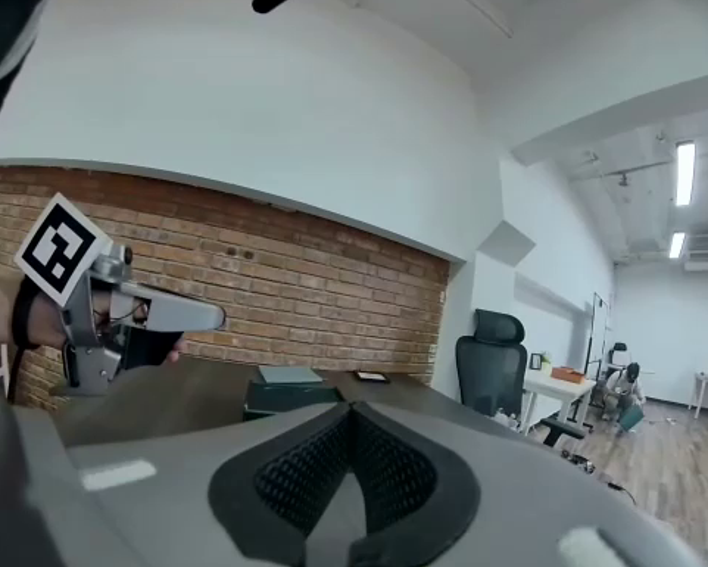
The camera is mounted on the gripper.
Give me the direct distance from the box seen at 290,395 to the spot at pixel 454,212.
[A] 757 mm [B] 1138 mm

B

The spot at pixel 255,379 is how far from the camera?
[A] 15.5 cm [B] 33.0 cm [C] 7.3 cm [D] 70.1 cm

D

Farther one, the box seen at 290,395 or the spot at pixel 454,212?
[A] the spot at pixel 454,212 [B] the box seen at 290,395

A

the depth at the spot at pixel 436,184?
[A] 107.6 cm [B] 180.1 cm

A

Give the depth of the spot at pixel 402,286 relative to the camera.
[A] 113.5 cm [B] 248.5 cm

A

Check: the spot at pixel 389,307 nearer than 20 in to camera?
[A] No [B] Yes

A

